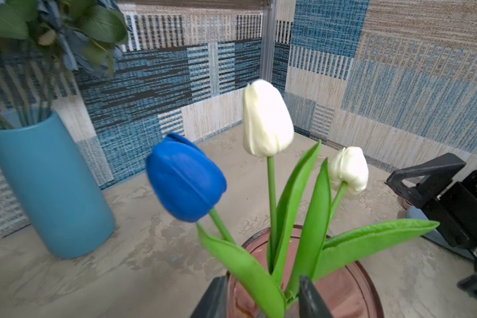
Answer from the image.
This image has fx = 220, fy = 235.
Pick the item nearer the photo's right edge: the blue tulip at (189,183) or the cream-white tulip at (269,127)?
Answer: the cream-white tulip
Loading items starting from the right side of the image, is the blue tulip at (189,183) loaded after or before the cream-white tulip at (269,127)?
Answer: after
